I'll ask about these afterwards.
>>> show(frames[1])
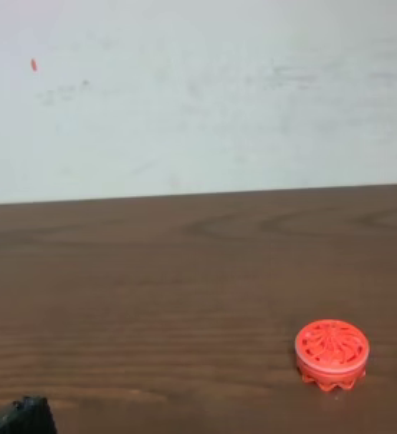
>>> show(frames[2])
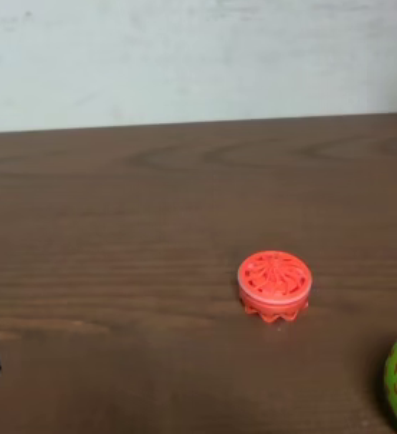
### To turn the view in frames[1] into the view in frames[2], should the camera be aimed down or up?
Down.

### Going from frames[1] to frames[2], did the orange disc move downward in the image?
No.

